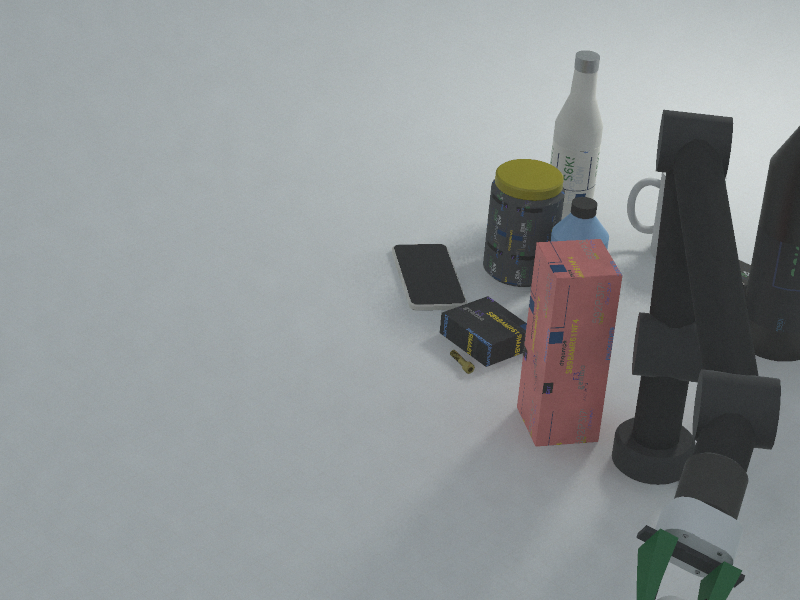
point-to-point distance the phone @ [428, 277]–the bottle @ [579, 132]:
27 centimetres.
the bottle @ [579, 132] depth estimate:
269 centimetres.
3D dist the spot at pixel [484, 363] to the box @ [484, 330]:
4 centimetres.
